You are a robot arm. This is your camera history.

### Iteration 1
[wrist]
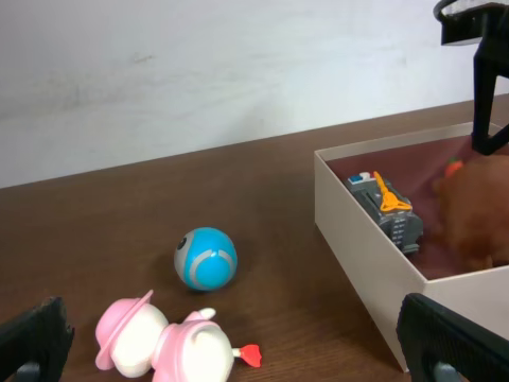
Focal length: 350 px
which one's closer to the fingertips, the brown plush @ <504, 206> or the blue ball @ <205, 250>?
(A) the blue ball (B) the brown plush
(A) the blue ball

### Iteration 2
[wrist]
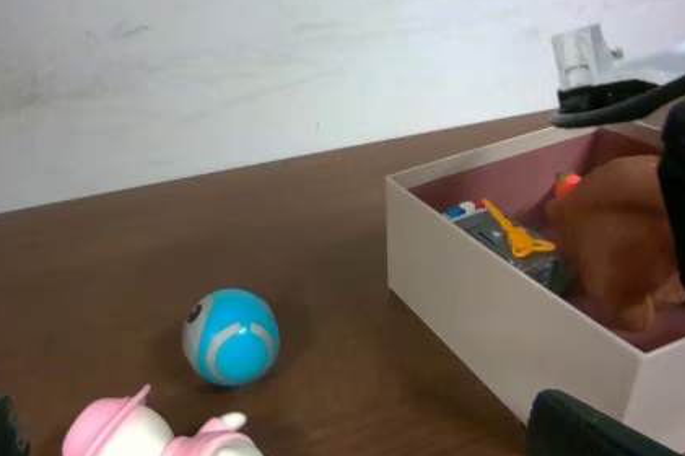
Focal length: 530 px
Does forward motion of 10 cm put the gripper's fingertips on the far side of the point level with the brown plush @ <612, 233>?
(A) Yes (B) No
(B) No
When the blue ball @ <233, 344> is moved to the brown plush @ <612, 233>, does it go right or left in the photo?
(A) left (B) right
(B) right
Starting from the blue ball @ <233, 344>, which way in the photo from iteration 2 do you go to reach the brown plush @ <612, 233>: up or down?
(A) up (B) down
(A) up
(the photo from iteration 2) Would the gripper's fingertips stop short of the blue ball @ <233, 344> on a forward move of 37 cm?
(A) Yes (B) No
(B) No
